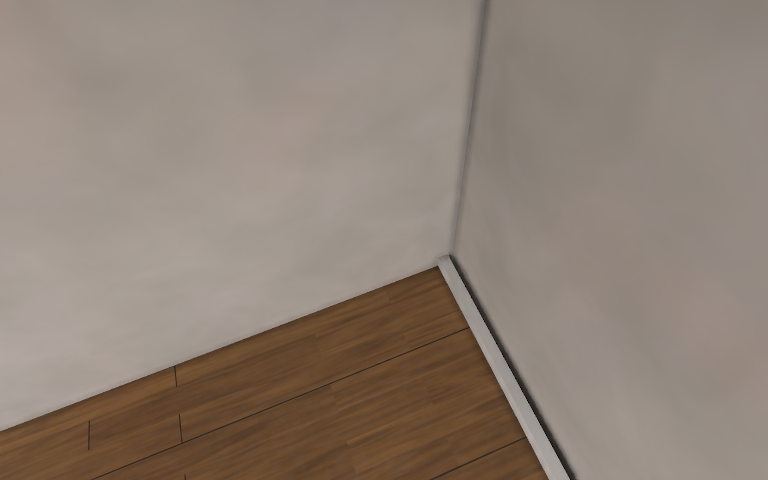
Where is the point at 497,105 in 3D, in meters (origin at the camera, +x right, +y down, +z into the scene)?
(0.323, -0.383, 1.162)

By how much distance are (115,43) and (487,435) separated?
1818mm

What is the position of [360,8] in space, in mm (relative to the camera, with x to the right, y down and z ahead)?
(-54, -532, 938)

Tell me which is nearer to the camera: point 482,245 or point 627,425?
point 627,425

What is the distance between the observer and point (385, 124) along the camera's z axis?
4.097 ft

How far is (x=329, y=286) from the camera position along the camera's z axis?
6.352 ft

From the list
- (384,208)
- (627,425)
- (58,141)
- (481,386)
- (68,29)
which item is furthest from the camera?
(481,386)

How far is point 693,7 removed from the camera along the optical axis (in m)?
0.56

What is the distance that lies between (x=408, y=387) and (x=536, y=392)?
1.807 ft

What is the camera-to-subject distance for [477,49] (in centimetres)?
114.9

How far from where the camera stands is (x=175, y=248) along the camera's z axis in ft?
4.43

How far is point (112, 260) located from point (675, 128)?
4.887ft

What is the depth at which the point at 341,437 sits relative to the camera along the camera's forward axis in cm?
177.7

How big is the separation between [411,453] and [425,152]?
4.081 feet

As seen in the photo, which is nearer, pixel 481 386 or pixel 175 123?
pixel 175 123

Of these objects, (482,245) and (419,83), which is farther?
(482,245)

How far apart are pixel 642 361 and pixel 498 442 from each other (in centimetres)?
97.7

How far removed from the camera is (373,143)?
1294 mm

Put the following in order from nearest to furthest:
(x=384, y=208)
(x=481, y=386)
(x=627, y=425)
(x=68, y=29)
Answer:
1. (x=68, y=29)
2. (x=627, y=425)
3. (x=384, y=208)
4. (x=481, y=386)

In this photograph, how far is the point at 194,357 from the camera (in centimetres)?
201.6

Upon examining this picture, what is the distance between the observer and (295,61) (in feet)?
3.23

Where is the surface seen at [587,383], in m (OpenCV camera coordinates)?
(0.610, 0.430, 1.224)

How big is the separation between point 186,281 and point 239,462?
847 millimetres
